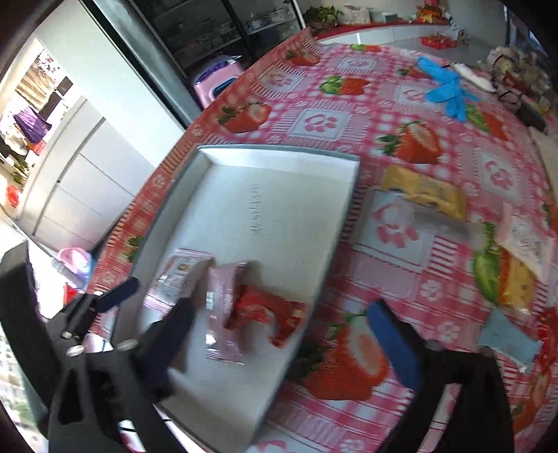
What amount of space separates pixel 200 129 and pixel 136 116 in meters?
0.91

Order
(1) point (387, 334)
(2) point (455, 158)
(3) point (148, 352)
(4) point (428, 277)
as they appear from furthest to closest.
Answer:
(2) point (455, 158)
(4) point (428, 277)
(1) point (387, 334)
(3) point (148, 352)

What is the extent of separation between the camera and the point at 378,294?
15.6 cm

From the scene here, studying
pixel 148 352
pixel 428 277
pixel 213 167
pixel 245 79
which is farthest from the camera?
pixel 245 79

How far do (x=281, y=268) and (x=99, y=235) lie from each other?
1.70m

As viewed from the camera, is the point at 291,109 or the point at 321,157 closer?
the point at 321,157

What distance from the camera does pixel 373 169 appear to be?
20.9 centimetres

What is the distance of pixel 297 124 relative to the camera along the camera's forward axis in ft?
0.92

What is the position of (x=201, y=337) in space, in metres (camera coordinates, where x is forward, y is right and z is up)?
(0.180, -0.076, -0.107)

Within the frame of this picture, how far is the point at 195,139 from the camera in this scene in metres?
0.28

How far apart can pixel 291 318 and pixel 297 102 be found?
314 millimetres

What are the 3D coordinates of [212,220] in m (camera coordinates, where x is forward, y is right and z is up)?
(0.239, -0.076, 0.007)

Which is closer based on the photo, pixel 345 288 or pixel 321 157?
pixel 345 288

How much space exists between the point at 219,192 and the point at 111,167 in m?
1.25

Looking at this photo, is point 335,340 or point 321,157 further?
point 321,157

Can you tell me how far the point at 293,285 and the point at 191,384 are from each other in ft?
0.48

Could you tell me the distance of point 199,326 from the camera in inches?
7.28

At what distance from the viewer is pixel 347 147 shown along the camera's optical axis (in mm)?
233

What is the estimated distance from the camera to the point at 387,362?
0.420 feet

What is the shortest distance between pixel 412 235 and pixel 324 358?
0.13 meters

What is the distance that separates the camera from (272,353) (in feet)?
0.51

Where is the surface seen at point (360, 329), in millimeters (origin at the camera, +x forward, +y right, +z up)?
(148, 65, -81)

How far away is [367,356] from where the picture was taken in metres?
0.14
